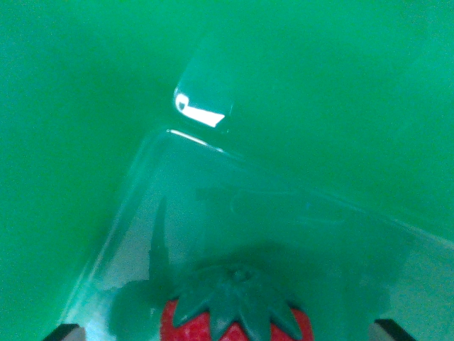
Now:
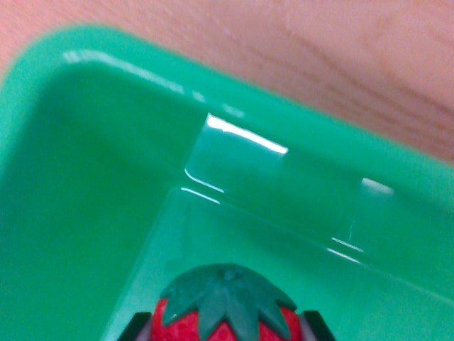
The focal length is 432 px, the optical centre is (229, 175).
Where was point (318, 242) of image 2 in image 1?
[369, 211]
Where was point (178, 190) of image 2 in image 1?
[161, 134]
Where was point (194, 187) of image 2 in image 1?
[184, 129]
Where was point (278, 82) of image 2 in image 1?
out of view
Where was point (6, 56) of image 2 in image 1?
out of view
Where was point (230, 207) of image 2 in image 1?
[239, 160]
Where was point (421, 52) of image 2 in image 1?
out of view
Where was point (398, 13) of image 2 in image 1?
out of view
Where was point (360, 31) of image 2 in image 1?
out of view
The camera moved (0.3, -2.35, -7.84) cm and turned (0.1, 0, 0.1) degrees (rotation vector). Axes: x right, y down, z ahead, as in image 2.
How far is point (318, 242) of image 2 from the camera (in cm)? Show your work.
Same point in image 1: (369, 211)
Lens distortion: small
Corrected for the turn = (369, 211) rotated by (-0.1, 0, -0.1) degrees = (369, 212)
Disparity in x = 369 - 318 = 51 px
Pixels from centre = 369 - 229 = 140 px
Depth = (focal length * move right - pixels from centre * move ahead) / disparity = (432 * 0.3 - 140 * (-7.84)) / 51 = (129.6 - (-1097.6)) / 51 = 1227.2 / 51 = 24.1 cm
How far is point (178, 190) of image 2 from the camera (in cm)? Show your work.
Same point in image 1: (161, 134)
Lens distortion: small
Corrected for the turn = (161, 134) rotated by (-0.1, 0, -0.1) degrees = (161, 135)
Disparity in y = 135 - 190 = -55 px
Pixels from centre = 135 - 175 = -40 px
Depth = (focal length * move down - pixels from centre * move ahead) / disparity = (432 * (-2.35) - (-40) * (-7.84)) / (-55) = (-1015.2 - 313.6) / (-55) = -1328.8 / (-55) = 24.2 cm
